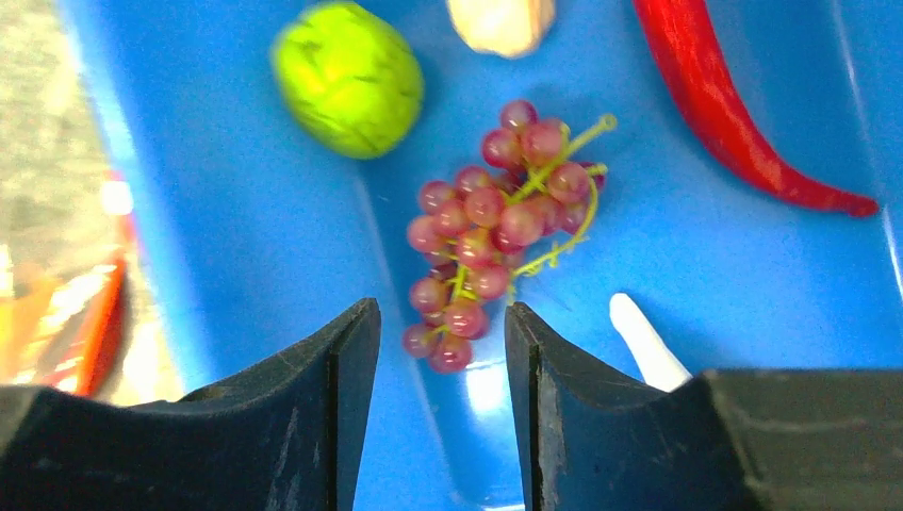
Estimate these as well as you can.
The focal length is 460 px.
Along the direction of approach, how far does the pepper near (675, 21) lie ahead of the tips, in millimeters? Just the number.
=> 120
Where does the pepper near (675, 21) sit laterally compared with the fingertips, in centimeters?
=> 9.7 to the right
